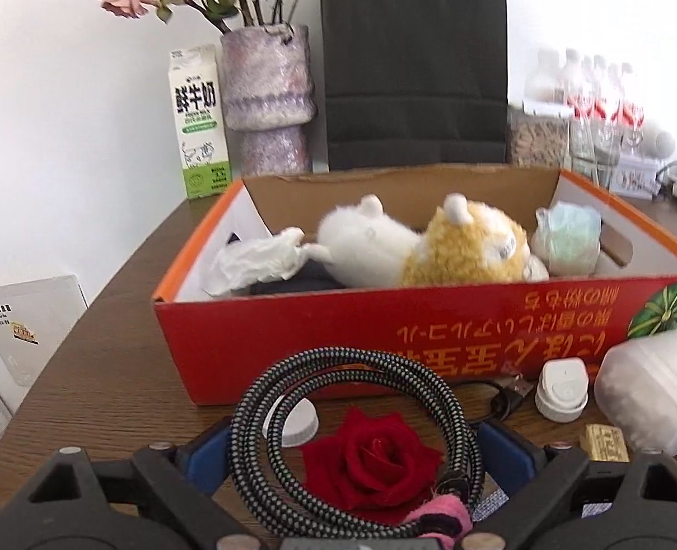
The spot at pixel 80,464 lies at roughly 7.6 cm from the camera.
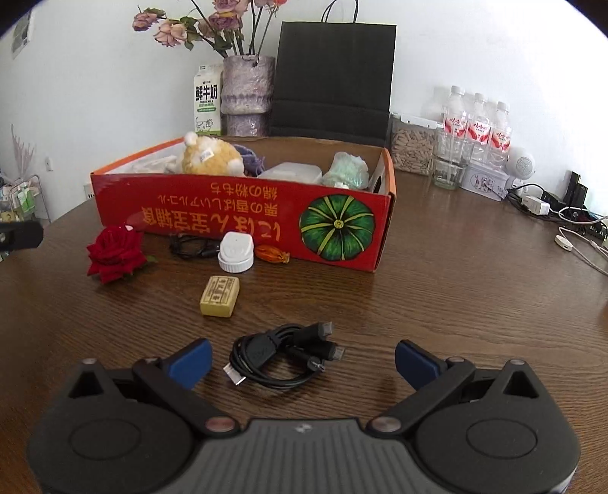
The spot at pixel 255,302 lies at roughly 20.4 cm from the camera.
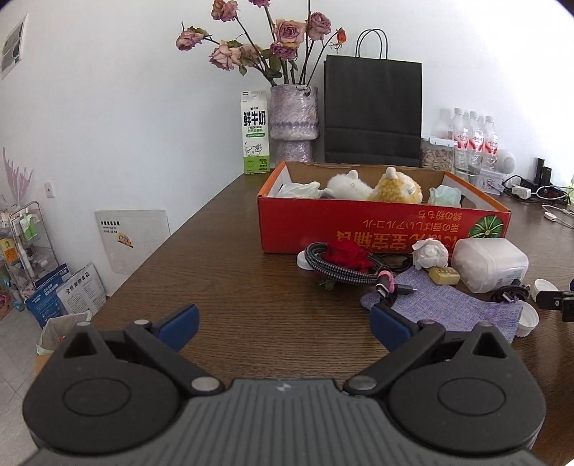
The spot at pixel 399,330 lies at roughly 10.3 cm from the camera.
